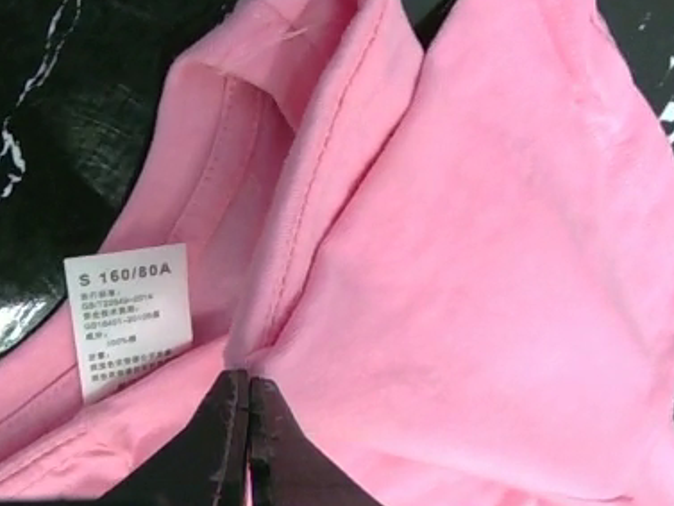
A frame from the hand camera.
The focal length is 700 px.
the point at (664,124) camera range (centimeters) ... 26.4
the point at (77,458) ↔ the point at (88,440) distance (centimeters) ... 0.6
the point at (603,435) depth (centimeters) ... 28.3
